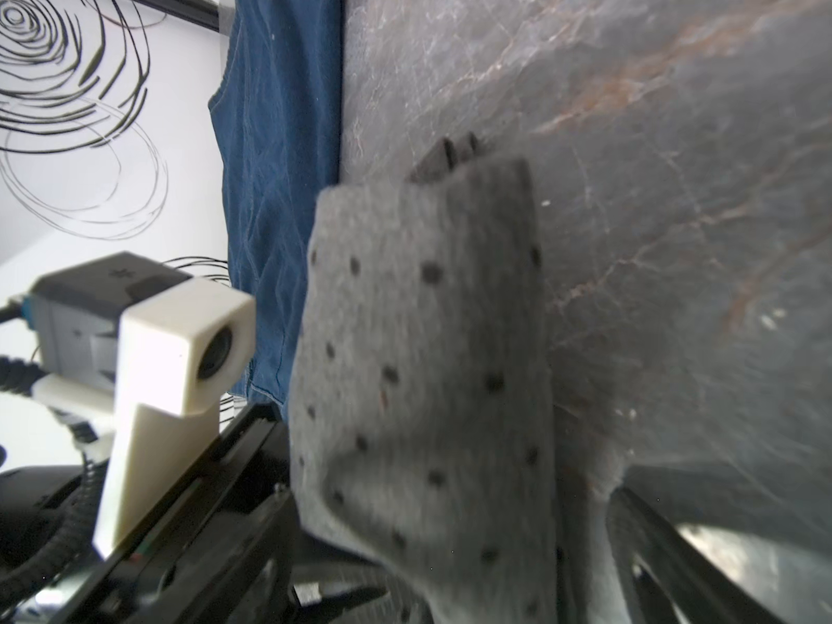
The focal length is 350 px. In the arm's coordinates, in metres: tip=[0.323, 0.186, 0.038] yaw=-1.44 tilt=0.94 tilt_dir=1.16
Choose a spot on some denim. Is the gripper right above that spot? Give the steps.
Denim: pixel (293, 146)
Where the gripper would land: (529, 472)
Gap right in the picture ≈ -0.197 m
Gap up in the picture ≈ 0.155 m
Picture right, in the arm's axes = (cos(yaw), sin(yaw)) = (cos(-1.44), sin(-1.44)) = (0.130, -0.991)
Picture up, in the arm's axes = (-sin(yaw), cos(yaw)) = (0.991, 0.130)
Move = gap right · picture right + gap up · picture up = -0.197 · (0.130, -0.991) + 0.155 · (0.991, 0.130) = (0.128, 0.215) m
Goal = tip + move = (0.323, 0.186) + (0.128, 0.215) = (0.451, 0.401) m
Distance to move = √(0.128² + 0.215²) = 0.250 m
Lined up (within 0.02 m)? 0.250 ≥ 0.02, so no
